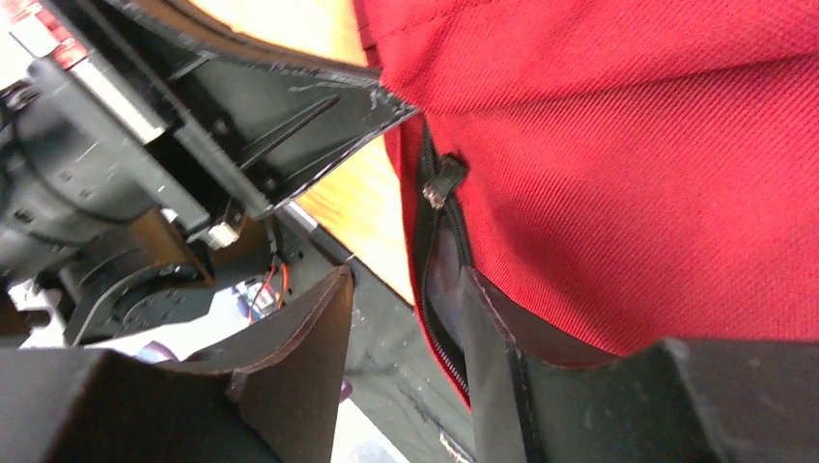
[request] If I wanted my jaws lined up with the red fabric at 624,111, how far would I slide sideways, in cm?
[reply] right 6.1 centimetres
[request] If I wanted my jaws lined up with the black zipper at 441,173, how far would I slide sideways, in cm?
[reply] right 2.0 centimetres
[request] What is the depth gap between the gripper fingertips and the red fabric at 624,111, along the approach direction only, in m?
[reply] 0.007 metres
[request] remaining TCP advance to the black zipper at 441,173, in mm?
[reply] 41 millimetres
